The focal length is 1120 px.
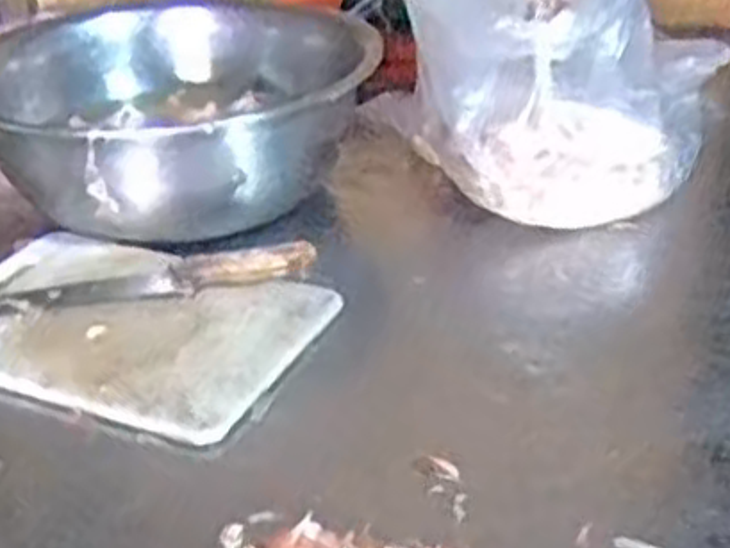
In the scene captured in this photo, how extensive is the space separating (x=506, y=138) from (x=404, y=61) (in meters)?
0.33

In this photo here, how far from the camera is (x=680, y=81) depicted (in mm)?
1350

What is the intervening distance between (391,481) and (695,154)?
60.8 cm

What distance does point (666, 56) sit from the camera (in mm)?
1356

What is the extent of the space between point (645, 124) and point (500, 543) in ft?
1.76

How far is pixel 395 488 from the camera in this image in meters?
0.81

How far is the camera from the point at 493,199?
44.41 inches

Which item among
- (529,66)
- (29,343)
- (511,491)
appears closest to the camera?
(511,491)

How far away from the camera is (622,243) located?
111.2 centimetres

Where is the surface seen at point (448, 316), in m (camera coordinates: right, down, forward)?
(0.076, 0.039, 1.021)

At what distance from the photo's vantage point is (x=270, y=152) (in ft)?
3.52

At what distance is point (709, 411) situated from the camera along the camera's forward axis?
86.4 cm

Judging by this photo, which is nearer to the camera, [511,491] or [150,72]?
[511,491]

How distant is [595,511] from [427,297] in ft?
1.06

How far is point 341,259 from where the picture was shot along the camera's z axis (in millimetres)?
1068

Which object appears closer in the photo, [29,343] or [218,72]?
[29,343]

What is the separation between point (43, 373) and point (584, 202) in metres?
0.54

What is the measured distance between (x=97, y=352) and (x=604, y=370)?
424 mm

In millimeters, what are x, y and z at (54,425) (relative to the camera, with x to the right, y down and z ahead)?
(-246, 120, 886)

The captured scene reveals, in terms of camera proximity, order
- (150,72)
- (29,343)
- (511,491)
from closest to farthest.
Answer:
(511,491) < (29,343) < (150,72)

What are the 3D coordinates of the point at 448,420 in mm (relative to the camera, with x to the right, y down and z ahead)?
(63, 110, 840)

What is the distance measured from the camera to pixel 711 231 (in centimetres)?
112.7

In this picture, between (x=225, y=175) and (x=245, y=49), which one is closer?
(x=225, y=175)
